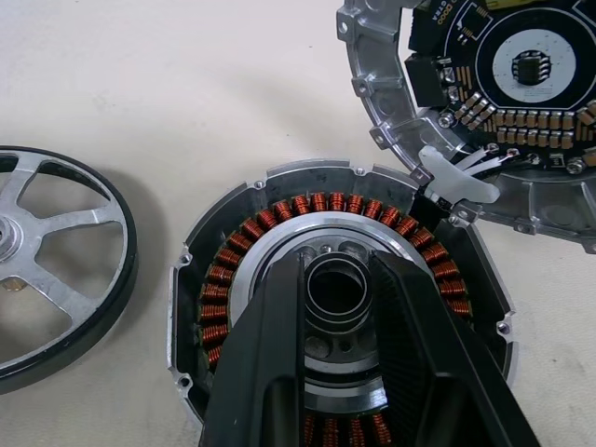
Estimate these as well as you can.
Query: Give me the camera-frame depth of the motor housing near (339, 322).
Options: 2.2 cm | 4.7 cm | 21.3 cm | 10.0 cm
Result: 10.0 cm
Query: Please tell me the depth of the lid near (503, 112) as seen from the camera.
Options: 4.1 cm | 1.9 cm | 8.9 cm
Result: 8.9 cm
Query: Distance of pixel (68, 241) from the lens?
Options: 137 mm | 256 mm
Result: 137 mm
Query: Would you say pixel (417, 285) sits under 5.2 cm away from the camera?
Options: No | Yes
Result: No
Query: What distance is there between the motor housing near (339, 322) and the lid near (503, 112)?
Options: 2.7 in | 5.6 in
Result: 2.7 in
